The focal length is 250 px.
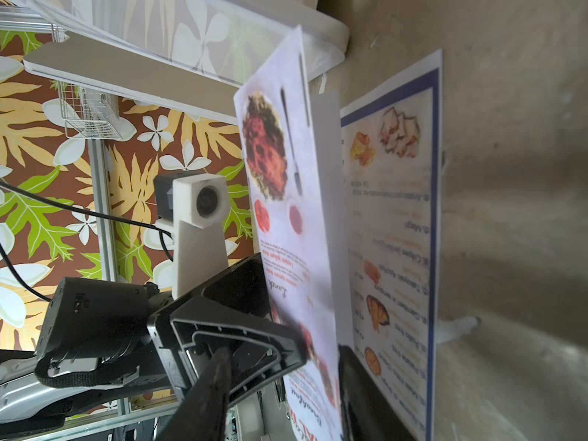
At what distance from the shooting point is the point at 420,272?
0.112 metres

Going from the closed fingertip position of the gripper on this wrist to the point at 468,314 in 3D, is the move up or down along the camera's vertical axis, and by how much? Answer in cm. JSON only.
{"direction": "up", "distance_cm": 1.9}

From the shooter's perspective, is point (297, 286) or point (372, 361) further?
point (372, 361)

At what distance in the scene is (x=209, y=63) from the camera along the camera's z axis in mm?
212

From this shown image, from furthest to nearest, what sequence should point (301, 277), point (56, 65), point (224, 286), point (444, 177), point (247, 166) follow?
point (56, 65) > point (224, 286) > point (247, 166) > point (301, 277) > point (444, 177)

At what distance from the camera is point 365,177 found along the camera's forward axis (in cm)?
14.4

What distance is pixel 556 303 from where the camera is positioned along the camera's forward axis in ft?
0.225

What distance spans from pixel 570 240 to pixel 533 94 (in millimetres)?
36

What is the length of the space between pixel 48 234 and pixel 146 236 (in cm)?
24.0

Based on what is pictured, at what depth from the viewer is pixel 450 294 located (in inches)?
3.89

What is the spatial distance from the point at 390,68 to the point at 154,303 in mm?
241

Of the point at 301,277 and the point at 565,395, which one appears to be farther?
the point at 301,277

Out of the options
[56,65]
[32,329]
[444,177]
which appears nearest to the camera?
[444,177]

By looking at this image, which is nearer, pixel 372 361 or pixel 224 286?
pixel 372 361

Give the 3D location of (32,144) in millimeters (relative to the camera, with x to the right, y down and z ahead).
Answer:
(-698, -188, 619)

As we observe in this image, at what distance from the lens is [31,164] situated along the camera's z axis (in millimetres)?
620

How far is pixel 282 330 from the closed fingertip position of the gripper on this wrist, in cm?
3.2

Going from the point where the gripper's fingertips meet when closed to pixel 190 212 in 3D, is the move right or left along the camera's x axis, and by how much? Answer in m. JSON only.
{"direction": "left", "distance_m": 0.064}

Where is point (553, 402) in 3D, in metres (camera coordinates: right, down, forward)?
(0.070, 0.046, 0.071)

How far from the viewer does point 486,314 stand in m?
0.086

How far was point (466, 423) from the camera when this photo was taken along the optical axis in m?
0.098

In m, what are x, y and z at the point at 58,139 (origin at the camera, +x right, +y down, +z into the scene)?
(-0.642, -0.204, 0.636)

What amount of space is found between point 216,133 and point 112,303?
26.08 inches

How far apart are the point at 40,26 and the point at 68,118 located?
225 millimetres

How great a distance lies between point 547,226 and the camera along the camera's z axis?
68mm

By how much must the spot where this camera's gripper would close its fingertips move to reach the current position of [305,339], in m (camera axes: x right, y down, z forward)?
(0.010, 0.005, 0.030)

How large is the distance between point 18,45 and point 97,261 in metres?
0.558
